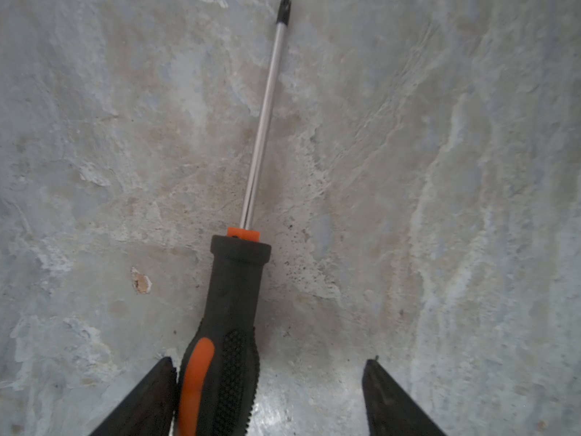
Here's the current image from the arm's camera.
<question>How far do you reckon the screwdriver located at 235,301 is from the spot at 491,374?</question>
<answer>12.8 cm</answer>
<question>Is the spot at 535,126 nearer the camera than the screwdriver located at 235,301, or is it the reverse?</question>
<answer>the screwdriver located at 235,301</answer>
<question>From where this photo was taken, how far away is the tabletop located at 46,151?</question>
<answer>10.8 cm</answer>
